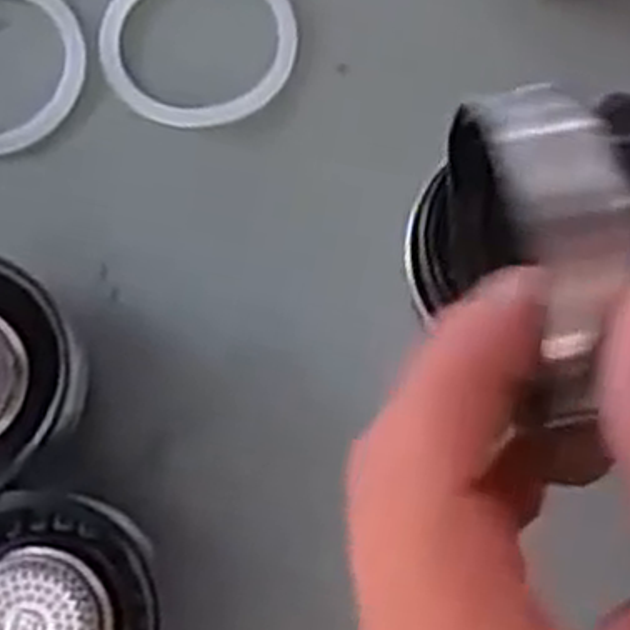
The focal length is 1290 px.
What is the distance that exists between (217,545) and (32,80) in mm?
150

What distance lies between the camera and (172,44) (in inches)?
15.52

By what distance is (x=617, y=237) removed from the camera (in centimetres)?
24.1

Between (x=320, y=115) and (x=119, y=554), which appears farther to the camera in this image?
(x=320, y=115)

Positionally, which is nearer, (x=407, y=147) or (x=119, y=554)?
(x=119, y=554)

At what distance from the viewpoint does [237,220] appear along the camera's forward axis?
1.263 ft

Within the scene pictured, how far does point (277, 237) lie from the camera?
38.4 centimetres

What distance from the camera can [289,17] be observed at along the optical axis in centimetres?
39.0

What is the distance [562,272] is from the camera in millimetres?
242

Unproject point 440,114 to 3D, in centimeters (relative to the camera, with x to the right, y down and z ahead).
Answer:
(3.8, -6.1, 38.5)

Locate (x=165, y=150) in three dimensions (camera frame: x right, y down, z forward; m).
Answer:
(-0.044, -0.049, 0.388)

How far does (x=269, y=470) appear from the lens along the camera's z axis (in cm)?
36.9

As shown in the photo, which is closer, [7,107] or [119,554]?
[119,554]

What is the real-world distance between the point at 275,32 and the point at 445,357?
0.20 m

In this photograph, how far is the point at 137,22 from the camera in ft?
1.30

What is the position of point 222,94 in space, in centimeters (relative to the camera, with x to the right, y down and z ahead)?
(-2.8, -6.7, 38.8)

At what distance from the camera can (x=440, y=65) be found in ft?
1.26

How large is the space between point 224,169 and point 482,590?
0.683ft

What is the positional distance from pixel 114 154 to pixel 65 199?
0.02 metres

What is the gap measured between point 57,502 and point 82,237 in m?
0.08

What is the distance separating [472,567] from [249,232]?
0.19 m
